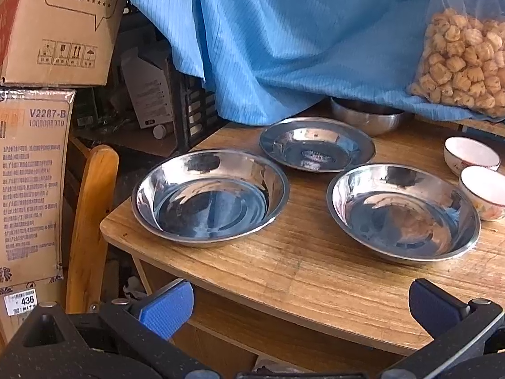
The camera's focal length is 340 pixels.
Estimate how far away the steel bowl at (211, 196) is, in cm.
38.4
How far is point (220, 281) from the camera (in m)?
0.32
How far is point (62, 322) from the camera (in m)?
0.07
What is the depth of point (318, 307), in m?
0.30
